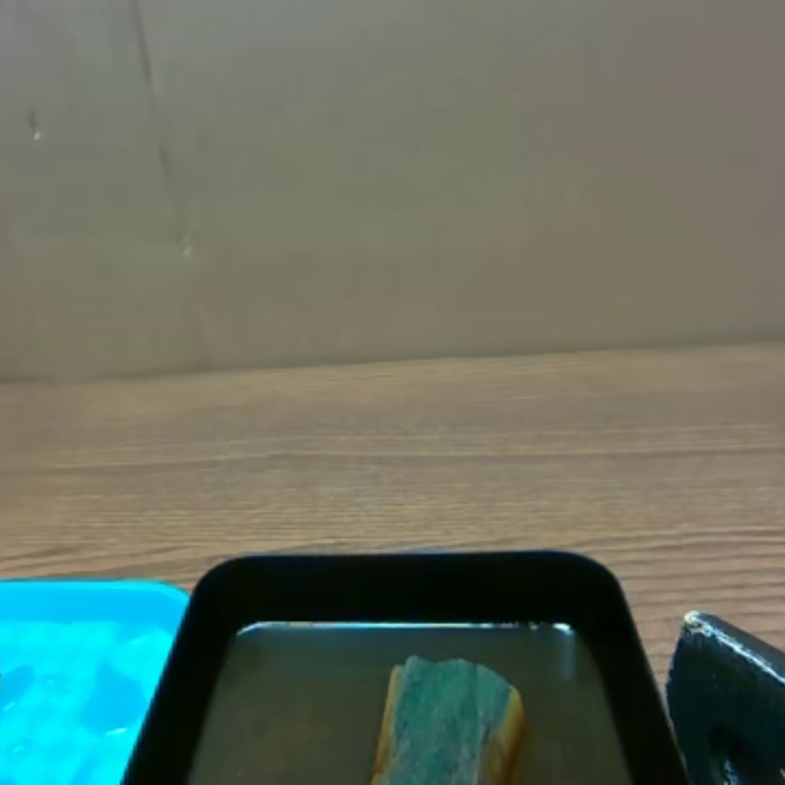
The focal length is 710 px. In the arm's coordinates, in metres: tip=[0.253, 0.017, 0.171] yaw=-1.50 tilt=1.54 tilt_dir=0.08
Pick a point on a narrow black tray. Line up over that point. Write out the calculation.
Narrow black tray: at (397, 578)
Spot straight below the gripper: below the picture
Offset right in the picture ~ 0.017 m
Offset up in the picture ~ 0.192 m
Picture right, in the arm's axes = (cos(yaw), sin(yaw)) = (cos(-1.50), sin(-1.50)) = (0.071, -0.997)
Picture up, in the arm's axes = (-sin(yaw), cos(yaw)) = (0.997, 0.071)
Move = offset right * picture right + offset up * picture up = 0.017 * (0.071, -0.997) + 0.192 * (0.997, 0.071) = (0.193, -0.003) m
Target = tip + move = (0.253, 0.017) + (0.193, -0.003) = (0.446, 0.014) m
Length of the move = sqrt(0.193**2 + (-0.003)**2) = 0.193 m
Lined up before the move (within 0.02 m)? 0.193 >= 0.02, so no
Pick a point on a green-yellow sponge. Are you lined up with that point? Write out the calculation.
Green-yellow sponge: at (454, 720)
Spot straight below the gripper: below the picture
Offset right in the picture ~ 0.032 m
Offset up in the picture ~ 0.111 m
Picture right, in the arm's axes = (cos(yaw), sin(yaw)) = (cos(-1.50), sin(-1.50)) = (0.071, -0.997)
Picture up, in the arm's axes = (-sin(yaw), cos(yaw)) = (0.997, 0.071)
Move = offset right * picture right + offset up * picture up = 0.032 * (0.071, -0.997) + 0.111 * (0.997, 0.071) = (0.113, -0.024) m
Target = tip + move = (0.253, 0.017) + (0.113, -0.024) = (0.366, -0.007) m
Length of the move = sqrt(0.113**2 + (-0.024)**2) = 0.116 m
Lined up (within 0.02 m)? 0.116 >= 0.02, so no
